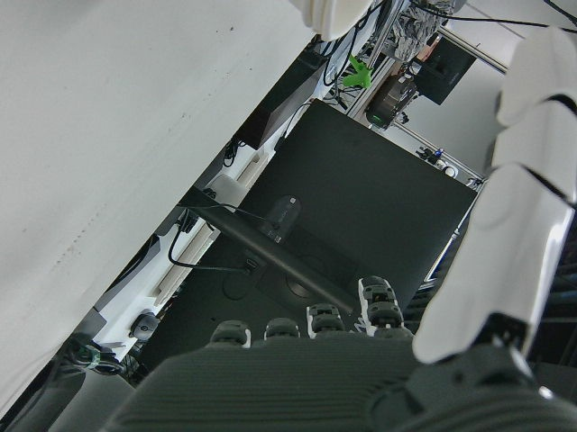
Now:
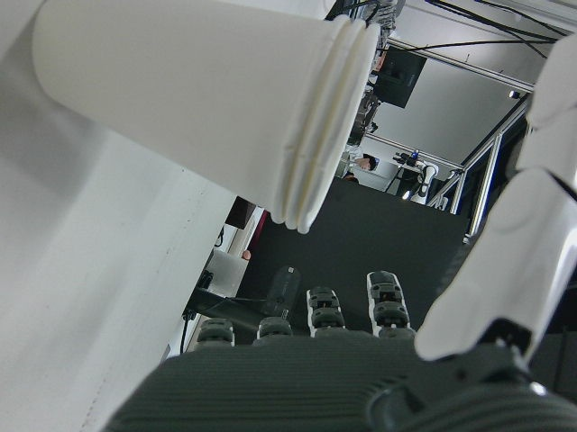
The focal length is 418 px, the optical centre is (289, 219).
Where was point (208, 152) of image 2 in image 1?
out of view
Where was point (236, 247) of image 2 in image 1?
[245, 179]
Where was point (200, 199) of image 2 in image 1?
[225, 80]
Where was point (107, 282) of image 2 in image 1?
[123, 106]
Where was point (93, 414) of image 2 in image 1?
[80, 245]
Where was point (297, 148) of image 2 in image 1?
out of view
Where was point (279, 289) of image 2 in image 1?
[277, 215]
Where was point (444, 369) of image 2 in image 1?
on the gripper
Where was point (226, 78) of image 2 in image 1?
out of view
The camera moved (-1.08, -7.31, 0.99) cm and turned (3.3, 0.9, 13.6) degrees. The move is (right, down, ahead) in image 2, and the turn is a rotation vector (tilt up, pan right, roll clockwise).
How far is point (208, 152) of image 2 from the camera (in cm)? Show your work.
Match in image 1: out of view, so can't triangulate
Depth ≈ 15.0 cm
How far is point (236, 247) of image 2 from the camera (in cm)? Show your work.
Match in image 1: (245, 179)
Lens distortion: small
Without the rotation = (245, 179) rotated by (-3.3, -0.9, -13.6) degrees = (233, 215)
Disparity in y = 215 − 247 = -32 px
Pixels from centre = 215 − 219 = -4 px
Depth = (focal length × move down − pixels from centre × move ahead) ÷ disparity = (418 × (-7.31) − (-4) × 0.99) ÷ (-32) = (-3055.58 − (-3.96)) ÷ (-32) = -3051.62 ÷ (-32) = 95.4 cm
